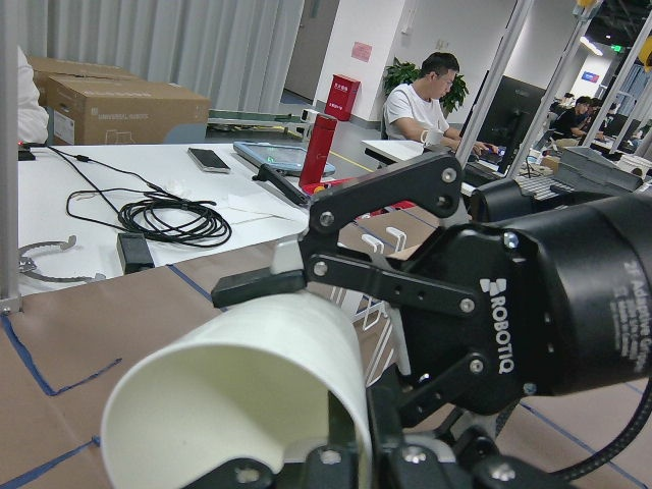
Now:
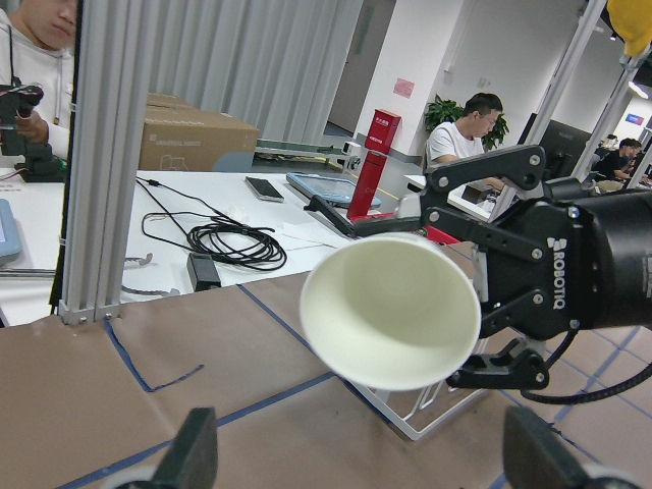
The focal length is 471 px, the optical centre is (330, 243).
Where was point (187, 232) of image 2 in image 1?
[119, 210]
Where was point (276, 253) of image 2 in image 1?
[219, 227]
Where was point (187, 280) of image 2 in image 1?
[117, 263]
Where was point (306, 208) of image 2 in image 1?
[254, 178]
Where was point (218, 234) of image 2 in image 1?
[154, 211]
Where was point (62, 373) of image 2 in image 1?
out of view
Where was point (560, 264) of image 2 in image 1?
moved
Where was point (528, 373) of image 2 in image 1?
moved
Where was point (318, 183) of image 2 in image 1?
[269, 152]
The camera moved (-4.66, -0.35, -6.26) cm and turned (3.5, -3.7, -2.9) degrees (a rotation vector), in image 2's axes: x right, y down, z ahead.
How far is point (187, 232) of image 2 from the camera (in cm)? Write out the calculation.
Match in image 1: (119, 210)
Lens distortion: small
Corrected for the turn = (119, 210) rotated by (-3.5, 3.7, 2.9) degrees = (156, 230)
Parallax in x = 156 - 187 = -31 px
Pixels from centre = 156 - 330 = -174 px
Depth = (focal length * move right - pixels from centre * move ahead) / parallax = (471 * (-4.66) - (-174) * (-6.26)) / (-31) = (-2194.86 - 1089.24) / (-31) = -3284.1 / (-31) = 105.9 cm
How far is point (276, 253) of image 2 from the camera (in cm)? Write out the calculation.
Match in image 1: (219, 227)
Lens distortion: small
Corrected for the turn = (219, 227) rotated by (-3.5, 3.7, 2.9) degrees = (251, 251)
Parallax in x = 251 - 276 = -25 px
Pixels from centre = 251 - 330 = -79 px
Depth = (focal length * move right - pixels from centre * move ahead) / parallax = (471 * (-4.66) - (-79) * (-6.26)) / (-25) = (-2194.86 - 494.54) / (-25) = -2689.4 / (-25) = 107.6 cm
